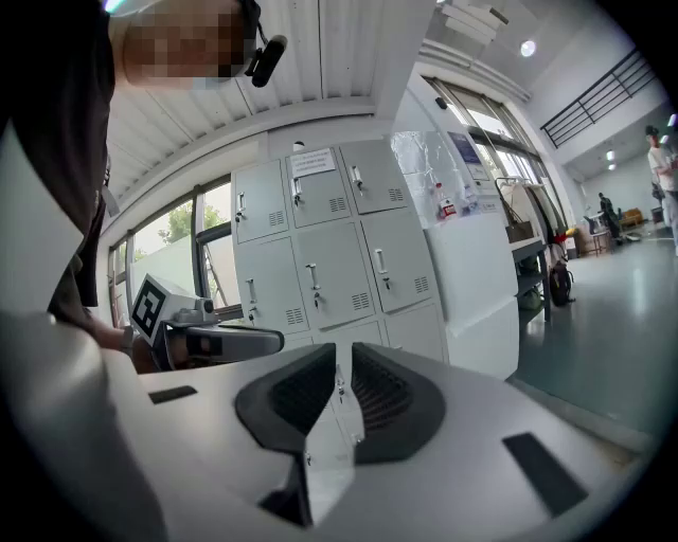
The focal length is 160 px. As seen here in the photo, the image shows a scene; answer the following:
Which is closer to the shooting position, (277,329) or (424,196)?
(277,329)

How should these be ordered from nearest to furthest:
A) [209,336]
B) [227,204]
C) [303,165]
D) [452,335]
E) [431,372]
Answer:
[431,372] < [209,336] < [452,335] < [303,165] < [227,204]

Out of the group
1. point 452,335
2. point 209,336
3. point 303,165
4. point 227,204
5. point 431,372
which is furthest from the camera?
point 227,204

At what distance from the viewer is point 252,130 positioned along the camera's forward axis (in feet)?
3.948

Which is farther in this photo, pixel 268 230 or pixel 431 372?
pixel 268 230

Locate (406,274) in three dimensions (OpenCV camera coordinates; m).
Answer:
(0.292, 0.032, 0.686)

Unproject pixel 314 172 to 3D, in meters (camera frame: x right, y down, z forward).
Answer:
(-0.136, -0.483, 0.731)

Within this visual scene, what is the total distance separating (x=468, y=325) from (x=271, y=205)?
3.601ft

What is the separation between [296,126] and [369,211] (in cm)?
148.1

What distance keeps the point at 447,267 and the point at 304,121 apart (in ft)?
6.229

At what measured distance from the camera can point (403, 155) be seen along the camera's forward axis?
803 millimetres

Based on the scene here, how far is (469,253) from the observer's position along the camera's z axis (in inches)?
25.36

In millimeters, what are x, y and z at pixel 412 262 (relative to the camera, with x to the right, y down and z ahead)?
(326, -26, 692)

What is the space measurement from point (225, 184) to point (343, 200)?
1.823 m

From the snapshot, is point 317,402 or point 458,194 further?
point 458,194

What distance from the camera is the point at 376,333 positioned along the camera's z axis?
0.662m

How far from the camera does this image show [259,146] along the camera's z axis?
1.253 m

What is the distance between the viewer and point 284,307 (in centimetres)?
66.1

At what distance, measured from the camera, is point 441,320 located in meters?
0.674

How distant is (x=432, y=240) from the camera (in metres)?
0.714

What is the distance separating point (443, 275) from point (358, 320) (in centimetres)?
45.4

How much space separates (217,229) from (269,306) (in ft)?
4.596

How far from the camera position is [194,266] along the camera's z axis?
134.3 centimetres
